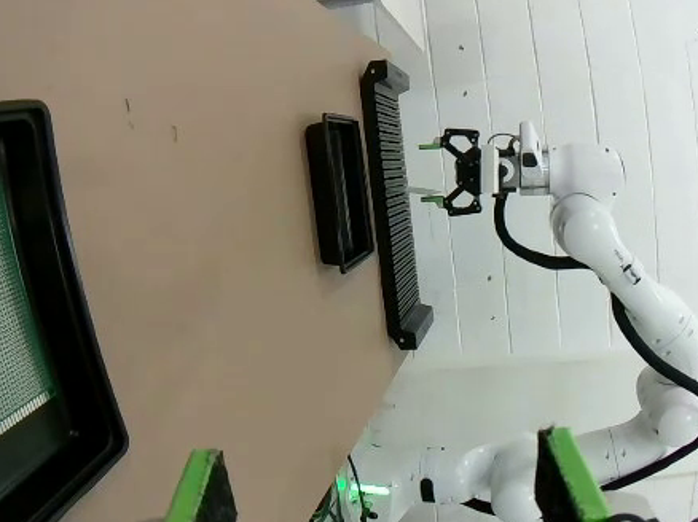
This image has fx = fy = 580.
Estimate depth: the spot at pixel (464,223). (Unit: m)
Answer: 2.05 m.
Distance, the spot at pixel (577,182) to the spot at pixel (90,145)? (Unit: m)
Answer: 0.77 m.
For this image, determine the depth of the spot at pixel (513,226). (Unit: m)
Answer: 2.02 m.
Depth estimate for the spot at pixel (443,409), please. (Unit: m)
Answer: 2.16 m.
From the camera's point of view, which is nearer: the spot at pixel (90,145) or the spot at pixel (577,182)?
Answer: The spot at pixel (90,145).
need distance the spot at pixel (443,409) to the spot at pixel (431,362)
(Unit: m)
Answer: 0.20 m.
